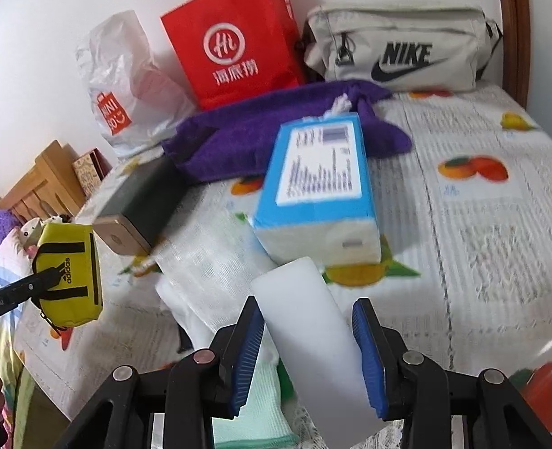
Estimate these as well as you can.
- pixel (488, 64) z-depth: 16.6 inches.
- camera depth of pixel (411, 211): 9.2 inches.
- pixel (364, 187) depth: 7.6 inches.
